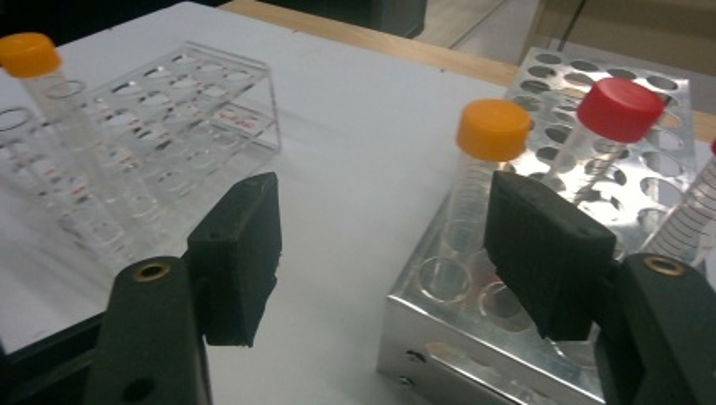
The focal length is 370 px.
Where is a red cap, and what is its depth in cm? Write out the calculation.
Location: (620, 110)
Edges: (606, 138), (633, 83)
Span in pixels = √((633 - 606)² + (138 - 83)²) = 61 px
Actual span ≈ 1.9 cm
Distance = focal length · actual span / span in pixels = 370 · 1.9 / 61 = 11.5 cm
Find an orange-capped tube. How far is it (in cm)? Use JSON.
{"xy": [495, 122], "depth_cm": 10.9}
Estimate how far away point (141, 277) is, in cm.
6.8
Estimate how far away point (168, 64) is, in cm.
25.3
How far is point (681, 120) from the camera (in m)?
0.21
